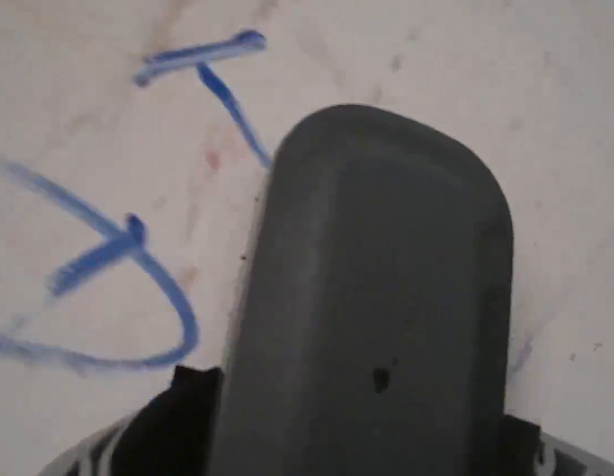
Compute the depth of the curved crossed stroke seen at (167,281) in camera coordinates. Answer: about 11.2 cm
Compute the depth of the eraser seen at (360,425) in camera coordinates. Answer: about 9.4 cm
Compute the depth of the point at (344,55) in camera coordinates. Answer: about 14.2 cm
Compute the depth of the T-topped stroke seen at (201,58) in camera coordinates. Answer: about 12.5 cm
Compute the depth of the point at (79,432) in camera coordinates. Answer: about 9.9 cm
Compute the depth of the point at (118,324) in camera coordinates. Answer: about 10.6 cm
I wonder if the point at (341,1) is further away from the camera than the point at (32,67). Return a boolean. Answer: true
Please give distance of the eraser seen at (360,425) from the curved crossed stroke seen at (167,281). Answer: about 4.9 cm
